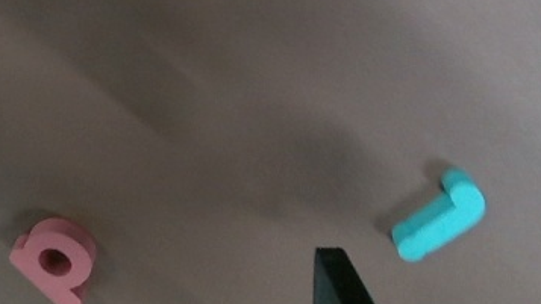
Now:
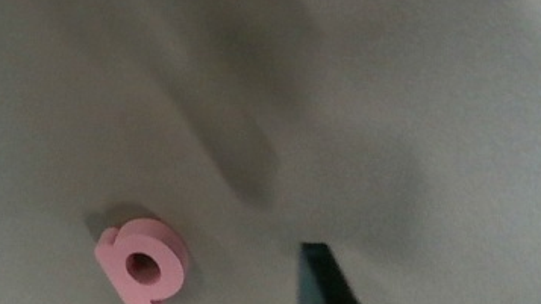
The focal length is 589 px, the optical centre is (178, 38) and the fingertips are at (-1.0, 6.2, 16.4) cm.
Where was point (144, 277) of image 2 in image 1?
[59, 270]
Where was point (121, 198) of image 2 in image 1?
[27, 205]
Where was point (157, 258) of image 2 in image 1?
[65, 251]
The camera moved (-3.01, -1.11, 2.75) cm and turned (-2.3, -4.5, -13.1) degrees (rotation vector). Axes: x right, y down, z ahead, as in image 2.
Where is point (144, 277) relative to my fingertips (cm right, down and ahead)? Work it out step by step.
Same point in image 1: (59, 270)
Lens distortion: small
With the camera's turn undone = (59, 270) rotated by (2.3, 4.5, 13.1) degrees = (62, 213)
Disparity in x = 62 - 144 = -82 px
Pixels from centre = 62 - 178 = -116 px
Depth = (focal length · move right - pixels from centre · move ahead) / disparity = (589 · (-3.01) - (-116) · 2.75) / (-82) = (-1772.89 - (-319)) / (-82) = -1453.89 / (-82) = 17.7 cm
Right of the camera = (x - centre x) · depth / focal length = (144 - 178) · 17.7 / 589 = -1.0 cm
Down from the camera = (y - centre y) · depth / focal length = (277 - 38) · 17.7 / 589 = 7.2 cm
Offset = (right, down, depth) - fingertips = (-1.0, 7.2, 17.7) - (-1.0, 6.2, 16.4) = (0.0, 1.0, 1.3) cm
Between the fingers? maybe
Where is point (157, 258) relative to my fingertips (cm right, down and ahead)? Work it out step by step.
Same point in image 1: (65, 251)
Lens distortion: small
With the camera's turn undone = (65, 251) rotated by (2.3, 4.5, 13.1) degrees = (72, 197)
Disparity in x = 72 - 157 = -85 px
Pixels from centre = 72 - 178 = -106 px
Depth = (focal length · move right - pixels from centre · move ahead) / disparity = (589 · (-3.01) - (-106) · 2.75) / (-85) = (-1772.89 - (-291.5)) / (-85) = -1481.39 / (-85) = 17.4 cm
Right of the camera = (x - centre x) · depth / focal length = (157 - 178) · 17.4 / 589 = -0.6 cm
Down from the camera = (y - centre y) · depth / focal length = (258 - 38) · 17.4 / 589 = 6.5 cm
Offset = (right, down, depth) - fingertips = (-0.6, 6.5, 17.4) - (-1.0, 6.2, 16.4) = (0.4, 0.3, 1.0) cm
Between the fingers? maybe
